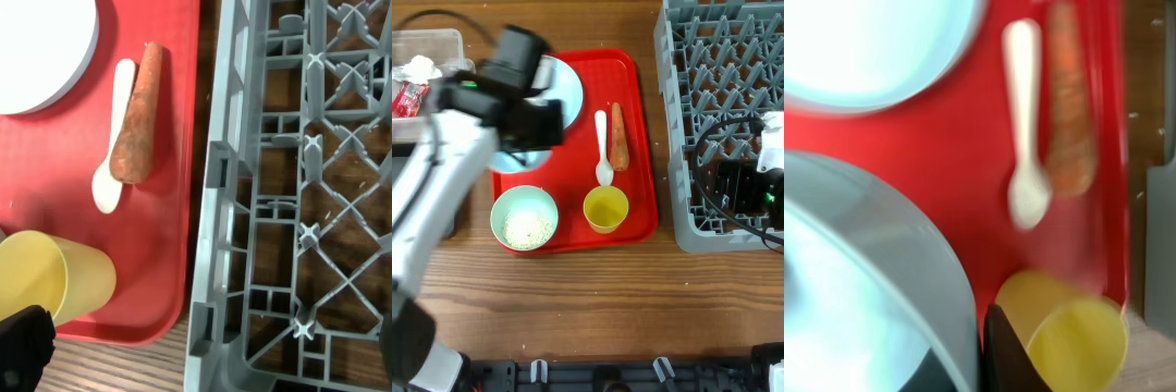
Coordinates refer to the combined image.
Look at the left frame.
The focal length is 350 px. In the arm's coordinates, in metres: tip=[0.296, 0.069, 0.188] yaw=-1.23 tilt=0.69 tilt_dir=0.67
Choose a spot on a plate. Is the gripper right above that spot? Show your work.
Plate: at (30, 49)
Where the gripper would land: (277, 291)
Offset right in the image ≈ -0.278 m
Offset up in the image ≈ 0.267 m
Image right, in the arm's axes = (cos(yaw), sin(yaw)) = (cos(-1.23), sin(-1.23)) = (0.334, -0.942)
Image up, in the arm's axes = (-sin(yaw), cos(yaw)) = (0.942, 0.334)
Move = offset right * image right + offset up * image up = -0.278 * (0.334, -0.942) + 0.267 * (0.942, 0.334) = (0.159, 0.351) m
Goal = tip + move = (0.296, 0.069) + (0.159, 0.351) = (0.455, 0.420) m
Length of the move = sqrt(0.159^2 + 0.351^2) = 0.385 m
Lined up (within 0.02 m)? 0.385 >= 0.02, so no
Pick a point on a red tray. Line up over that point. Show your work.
Red tray: at (177, 218)
Where the gripper would land: (277, 291)
Offset right in the image ≈ -0.090 m
Offset up in the image ≈ 0.061 m
Image right, in the arm's axes = (cos(yaw), sin(yaw)) = (cos(-1.23), sin(-1.23)) = (0.334, -0.942)
Image up, in the arm's axes = (-sin(yaw), cos(yaw)) = (0.942, 0.334)
Move = offset right * image right + offset up * image up = -0.090 * (0.334, -0.942) + 0.061 * (0.942, 0.334) = (0.027, 0.105) m
Goal = tip + move = (0.296, 0.069) + (0.027, 0.105) = (0.323, 0.174) m
Length of the move = sqrt(0.027^2 + 0.105^2) = 0.108 m
Lined up to begin with (within 0.02 m)? 0.108 >= 0.02, so no
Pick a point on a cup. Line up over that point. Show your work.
Cup: at (44, 277)
Where the gripper would land: (277, 291)
Offset right in the image ≈ -0.195 m
Offset up in the image ≈ 0.010 m
Image right, in the arm's axes = (cos(yaw), sin(yaw)) = (cos(-1.23), sin(-1.23)) = (0.334, -0.942)
Image up, in the arm's axes = (-sin(yaw), cos(yaw)) = (0.942, 0.334)
Move = offset right * image right + offset up * image up = -0.195 * (0.334, -0.942) + 0.010 * (0.942, 0.334) = (-0.056, 0.187) m
Goal = tip + move = (0.296, 0.069) + (-0.056, 0.187) = (0.240, 0.256) m
Length of the move = sqrt((-0.056)^2 + 0.187^2) = 0.195 m
Lined up to begin with (within 0.02 m)? 0.195 >= 0.02, so no
